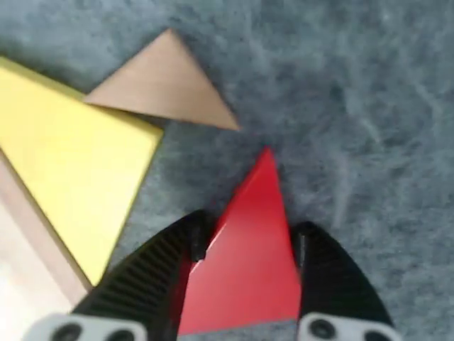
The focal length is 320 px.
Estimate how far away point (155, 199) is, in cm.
11.4
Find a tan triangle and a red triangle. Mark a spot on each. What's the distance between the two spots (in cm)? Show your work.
Tan triangle: pixel (163, 83), depth ≈ 9.2 cm
Red triangle: pixel (245, 284), depth ≈ 12.1 cm
Gap in the image plane ≈ 7.2 cm
Depth gap = 12.1 - 9.2 = 2.9 cm
Straight-line distance = sqrt(gap in the image plane^2 + depth gap^2) = sqrt(7.2^2 + 2.9^2) = 7.8 cm
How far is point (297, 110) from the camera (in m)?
0.099
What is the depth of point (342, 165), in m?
0.106
